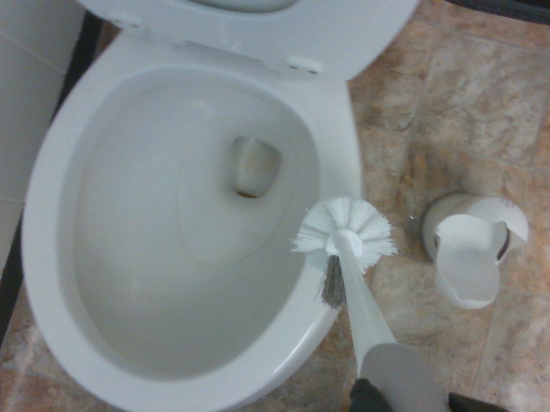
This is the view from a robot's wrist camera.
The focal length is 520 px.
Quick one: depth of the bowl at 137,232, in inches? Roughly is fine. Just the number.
27

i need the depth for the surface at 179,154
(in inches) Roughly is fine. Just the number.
29

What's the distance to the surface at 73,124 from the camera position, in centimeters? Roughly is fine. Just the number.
59

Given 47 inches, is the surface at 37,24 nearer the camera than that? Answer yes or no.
yes

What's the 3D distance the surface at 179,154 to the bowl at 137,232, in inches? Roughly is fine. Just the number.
5

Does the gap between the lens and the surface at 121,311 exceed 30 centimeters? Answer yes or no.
yes

